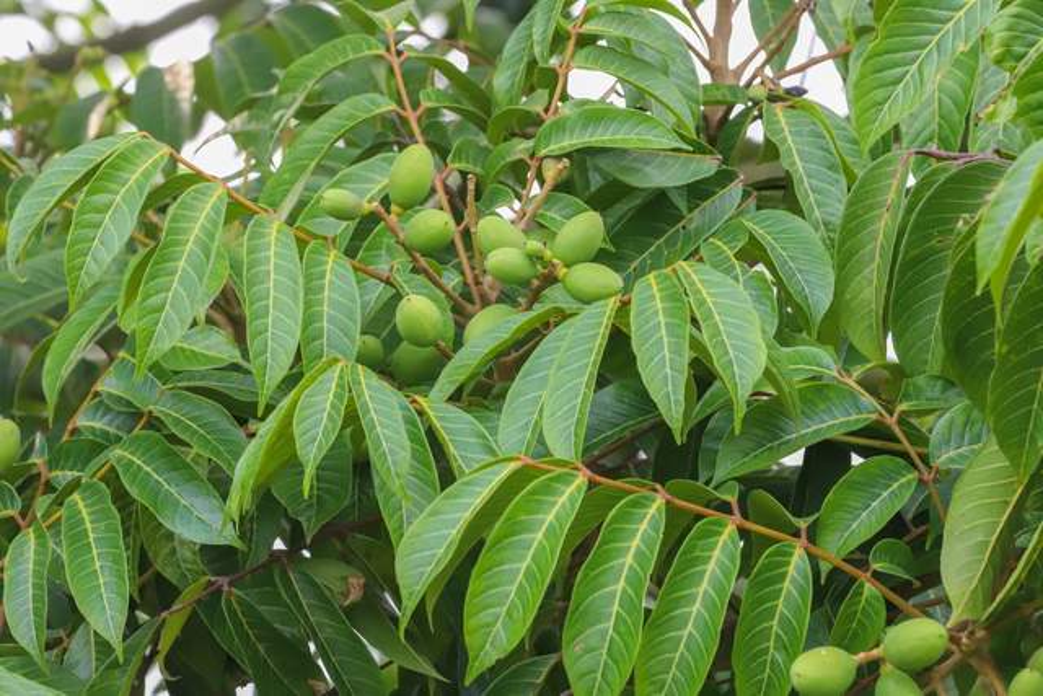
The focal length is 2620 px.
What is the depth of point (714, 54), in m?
1.780
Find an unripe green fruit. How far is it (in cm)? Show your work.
Position in the image: (915, 644)
Edge pixels: (884, 654), (947, 634)
Span in pixels = √((947 − 884)² + (654 − 634)²) = 66 px
Actual span ≈ 3.3 cm
Distance = focal length × actual span ÷ span in pixels = 2620 × 3.3 ÷ 66 = 131.0 cm
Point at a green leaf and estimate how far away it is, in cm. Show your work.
Position in the image: (517, 568)
Edge pixels: (466, 680), (564, 470)
Span in pixels = √((564 − 466)² + (680 − 470)²) = 232 px
Actual span ≈ 11.7 cm
Distance = focal length × actual span ÷ span in pixels = 2620 × 11.7 ÷ 232 = 132.1 cm
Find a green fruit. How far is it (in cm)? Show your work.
Position in the image: (411, 176)
Edge pixels: (400, 207), (422, 145)
Span in pixels = √((422 − 400)² + (207 − 145)²) = 66 px
Actual span ≈ 3.8 cm
Distance = focal length × actual span ÷ span in pixels = 2620 × 3.8 ÷ 66 = 150.8 cm
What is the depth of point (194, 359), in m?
1.591
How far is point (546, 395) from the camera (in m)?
1.371
